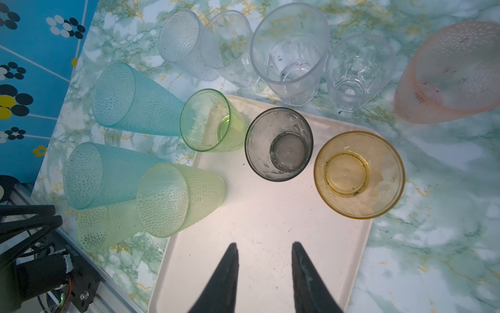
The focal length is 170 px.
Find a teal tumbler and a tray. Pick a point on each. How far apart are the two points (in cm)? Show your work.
Teal tumbler: at (132, 104), depth ~ 20.9 cm
Tray: at (269, 214), depth ~ 25.5 cm
Offset across the image ~ 21.6 cm
Depth offset = 25.5 - 20.9 = 4.6 cm
Distance = sqrt(offset across the image**2 + depth offset**2) = sqrt(21.6**2 + 4.6**2) = 22.1 cm
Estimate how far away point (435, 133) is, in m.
0.209
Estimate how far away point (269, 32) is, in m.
0.205
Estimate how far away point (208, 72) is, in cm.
28.6
